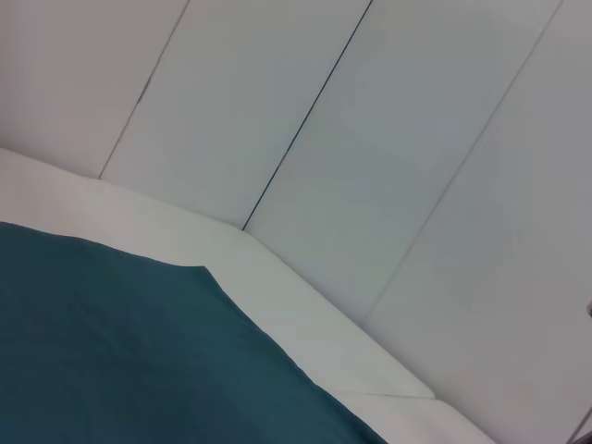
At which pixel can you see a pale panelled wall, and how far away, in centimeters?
(370, 139), 112.2 centimeters

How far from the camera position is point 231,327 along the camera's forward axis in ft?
2.25

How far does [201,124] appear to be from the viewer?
1.07m

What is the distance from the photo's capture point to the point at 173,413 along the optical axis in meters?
0.45

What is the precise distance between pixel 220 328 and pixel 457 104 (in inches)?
24.56

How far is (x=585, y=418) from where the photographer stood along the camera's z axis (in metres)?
0.79

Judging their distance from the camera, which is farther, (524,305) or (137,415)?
(524,305)

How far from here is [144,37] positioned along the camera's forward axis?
0.92m

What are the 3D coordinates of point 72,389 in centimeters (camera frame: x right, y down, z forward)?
(-15.7, 11.9, 41.2)

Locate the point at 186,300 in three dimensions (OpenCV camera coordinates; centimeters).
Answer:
(-12.6, 9.0, 68.6)

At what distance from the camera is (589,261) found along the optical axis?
0.83 metres

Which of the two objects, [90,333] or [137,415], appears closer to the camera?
[137,415]

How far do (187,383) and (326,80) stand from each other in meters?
0.86

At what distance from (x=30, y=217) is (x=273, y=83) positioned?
23.70 inches

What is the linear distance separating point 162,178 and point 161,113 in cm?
12.8

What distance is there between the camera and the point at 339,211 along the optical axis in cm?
113.5

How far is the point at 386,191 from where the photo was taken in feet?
3.53

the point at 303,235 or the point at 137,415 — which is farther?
the point at 303,235
